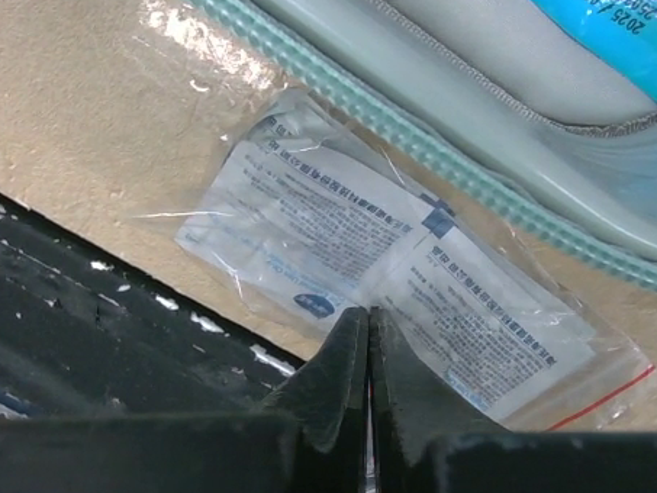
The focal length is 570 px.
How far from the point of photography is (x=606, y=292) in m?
0.141

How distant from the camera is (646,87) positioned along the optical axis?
0.113 metres

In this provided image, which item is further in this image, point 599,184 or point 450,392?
point 450,392

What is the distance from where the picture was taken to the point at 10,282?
0.170 meters

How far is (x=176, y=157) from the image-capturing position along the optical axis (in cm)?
15.1

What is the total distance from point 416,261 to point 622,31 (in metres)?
0.069

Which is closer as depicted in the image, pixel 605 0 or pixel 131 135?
pixel 605 0

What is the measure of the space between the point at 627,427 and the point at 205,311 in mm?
143

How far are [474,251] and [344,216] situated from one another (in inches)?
1.34

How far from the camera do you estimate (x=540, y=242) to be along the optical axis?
0.140m

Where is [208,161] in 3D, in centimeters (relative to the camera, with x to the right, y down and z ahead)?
(-3.1, -2.2, 15.0)

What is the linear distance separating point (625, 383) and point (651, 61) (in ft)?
0.281

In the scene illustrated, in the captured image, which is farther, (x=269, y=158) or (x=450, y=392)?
(x=269, y=158)

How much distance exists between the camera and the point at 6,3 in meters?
0.146

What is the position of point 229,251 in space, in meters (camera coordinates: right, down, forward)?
(-0.026, 0.001, 0.157)

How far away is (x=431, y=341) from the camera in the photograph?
15.1 centimetres

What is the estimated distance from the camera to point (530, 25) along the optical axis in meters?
0.124

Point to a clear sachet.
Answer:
(335, 238)
